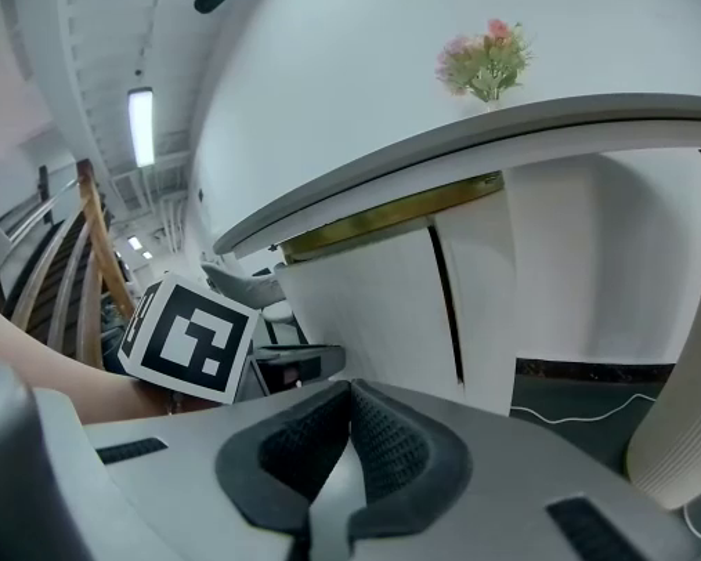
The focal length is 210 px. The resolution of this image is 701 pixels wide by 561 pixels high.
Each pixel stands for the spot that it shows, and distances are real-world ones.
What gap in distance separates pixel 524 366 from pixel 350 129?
1127mm

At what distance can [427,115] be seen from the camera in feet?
1.689

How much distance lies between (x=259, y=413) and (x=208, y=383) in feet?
0.220

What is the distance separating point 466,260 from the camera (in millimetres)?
203

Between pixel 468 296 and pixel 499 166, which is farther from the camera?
pixel 468 296

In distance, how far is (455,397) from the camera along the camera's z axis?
0.883ft

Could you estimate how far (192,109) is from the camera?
1662 mm

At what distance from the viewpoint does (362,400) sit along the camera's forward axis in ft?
0.295

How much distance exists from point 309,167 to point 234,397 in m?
1.047

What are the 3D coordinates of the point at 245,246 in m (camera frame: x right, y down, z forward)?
(-0.104, -0.033, 0.192)

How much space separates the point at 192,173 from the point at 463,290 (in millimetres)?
3570

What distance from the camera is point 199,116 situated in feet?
5.190

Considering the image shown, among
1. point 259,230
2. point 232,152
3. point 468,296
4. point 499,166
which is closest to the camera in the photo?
point 499,166

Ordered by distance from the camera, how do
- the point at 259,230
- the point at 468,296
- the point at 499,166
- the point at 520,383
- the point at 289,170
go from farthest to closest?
the point at 289,170 > the point at 520,383 > the point at 468,296 > the point at 259,230 > the point at 499,166

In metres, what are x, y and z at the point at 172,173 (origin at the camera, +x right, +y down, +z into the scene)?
(-2.808, -1.677, 2.468)

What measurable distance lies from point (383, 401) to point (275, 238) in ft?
0.471

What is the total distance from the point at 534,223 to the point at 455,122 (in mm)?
580

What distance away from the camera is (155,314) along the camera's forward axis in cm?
9.4

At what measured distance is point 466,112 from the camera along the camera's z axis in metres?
0.444

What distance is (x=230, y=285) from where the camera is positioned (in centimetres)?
79.6

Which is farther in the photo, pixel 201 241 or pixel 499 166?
pixel 201 241

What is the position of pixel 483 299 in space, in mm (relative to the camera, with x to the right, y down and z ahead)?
(155, 22, 221)

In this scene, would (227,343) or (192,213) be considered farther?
(192,213)
